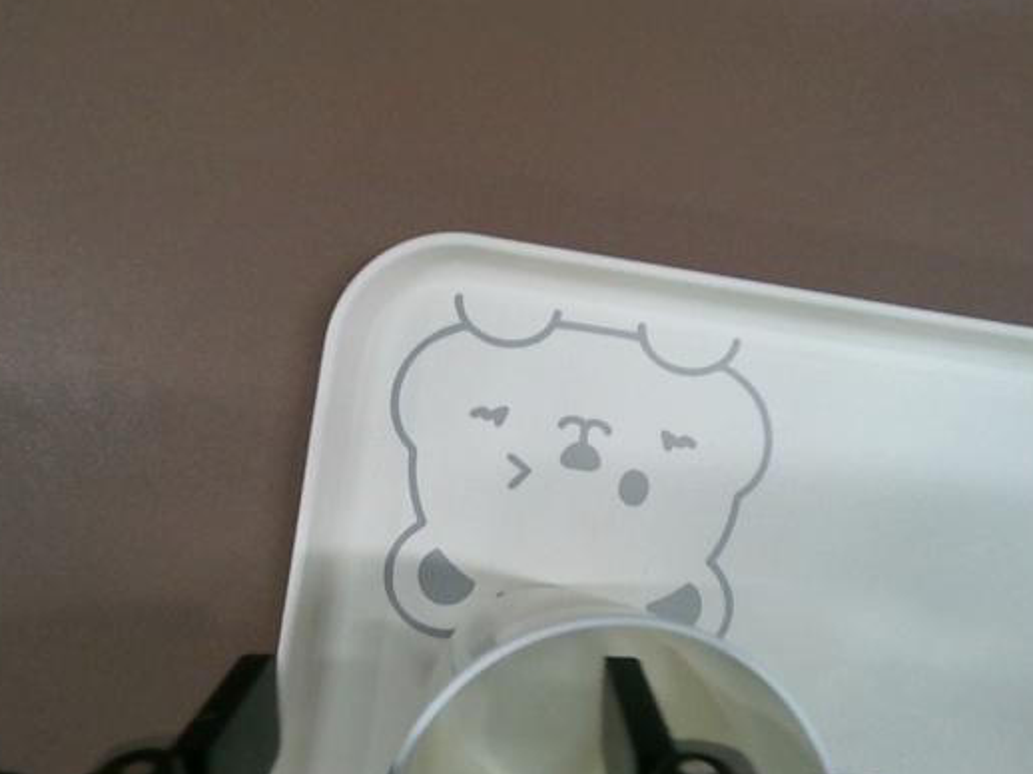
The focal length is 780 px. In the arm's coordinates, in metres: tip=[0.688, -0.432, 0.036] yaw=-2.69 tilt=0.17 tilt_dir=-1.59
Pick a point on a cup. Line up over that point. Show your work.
Cup: at (521, 773)
Going straight down, the gripper lands at: (437, 681)
Offset right in the image ≈ 0.020 m
Offset up in the image ≈ -0.023 m
Image right, in the arm's axes = (cos(yaw), sin(yaw)) = (cos(-2.69), sin(-2.69)) = (-0.900, -0.436)
Image up, in the arm's axes = (-sin(yaw), cos(yaw)) = (0.436, -0.900)
Move = offset right × image right + offset up × image up = 0.020 × (-0.900, -0.436) + (-0.023) × (0.436, -0.900) = (-0.028, 0.012) m
New position = tip + move = (0.688, -0.432) + (-0.028, 0.012) = (0.660, -0.420) m
Length of the move = √((-0.028)² + 0.012²) = 0.030 m
Lined up to begin with (within 0.02 m)? 0.030 ≥ 0.02, so no
